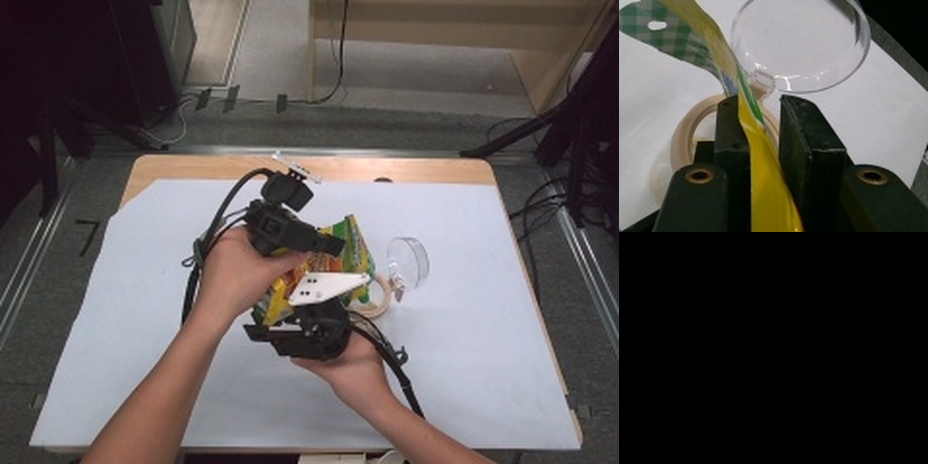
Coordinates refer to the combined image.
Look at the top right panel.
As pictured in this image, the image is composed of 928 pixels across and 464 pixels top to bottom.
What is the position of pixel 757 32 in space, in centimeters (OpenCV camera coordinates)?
(-1.0, -5.1, 20.7)

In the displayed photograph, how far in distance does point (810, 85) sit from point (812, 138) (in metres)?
0.14

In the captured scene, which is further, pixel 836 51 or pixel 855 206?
pixel 836 51

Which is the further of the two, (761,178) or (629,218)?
(629,218)

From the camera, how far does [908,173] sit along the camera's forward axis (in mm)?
417

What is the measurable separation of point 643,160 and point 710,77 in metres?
0.11

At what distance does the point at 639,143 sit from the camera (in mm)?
278

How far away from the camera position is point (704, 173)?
76mm

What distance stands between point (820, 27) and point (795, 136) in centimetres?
12.5

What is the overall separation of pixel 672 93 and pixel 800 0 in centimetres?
16.8

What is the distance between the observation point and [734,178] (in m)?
0.08

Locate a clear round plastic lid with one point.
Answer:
(801, 29)

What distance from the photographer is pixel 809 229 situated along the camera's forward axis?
85mm

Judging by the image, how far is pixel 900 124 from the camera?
44.0cm

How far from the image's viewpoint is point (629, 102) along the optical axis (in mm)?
285

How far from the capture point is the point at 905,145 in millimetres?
431

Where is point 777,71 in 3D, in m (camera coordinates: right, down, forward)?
(0.002, -0.030, 0.229)

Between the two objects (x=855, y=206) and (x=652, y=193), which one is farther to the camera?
(x=652, y=193)
